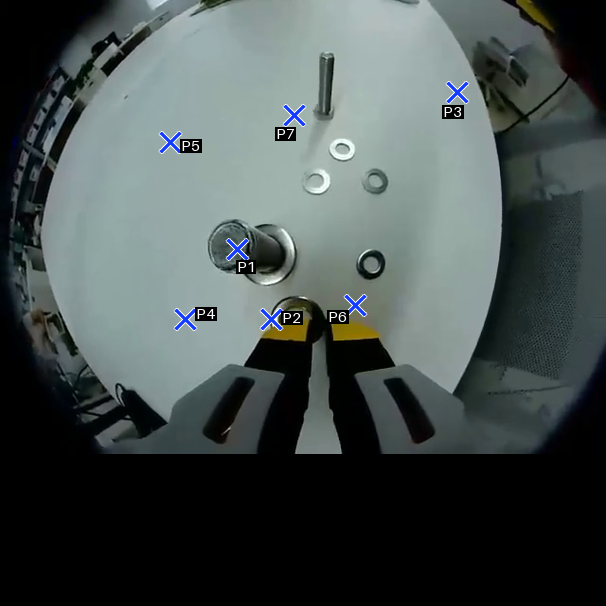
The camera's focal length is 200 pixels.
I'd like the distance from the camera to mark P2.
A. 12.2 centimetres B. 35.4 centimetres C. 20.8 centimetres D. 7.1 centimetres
A
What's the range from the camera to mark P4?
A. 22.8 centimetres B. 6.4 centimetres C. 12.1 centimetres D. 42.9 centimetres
C
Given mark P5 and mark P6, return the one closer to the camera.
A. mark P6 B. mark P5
A
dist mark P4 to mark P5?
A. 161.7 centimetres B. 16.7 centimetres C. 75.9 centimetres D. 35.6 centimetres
B
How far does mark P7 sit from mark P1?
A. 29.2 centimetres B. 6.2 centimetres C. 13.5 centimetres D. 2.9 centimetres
C
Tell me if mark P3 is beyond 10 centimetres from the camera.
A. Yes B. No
A
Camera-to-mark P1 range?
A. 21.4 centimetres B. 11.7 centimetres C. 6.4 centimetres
C
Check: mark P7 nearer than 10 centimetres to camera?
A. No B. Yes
A
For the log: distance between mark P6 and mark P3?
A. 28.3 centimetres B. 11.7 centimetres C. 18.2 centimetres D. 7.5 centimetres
A
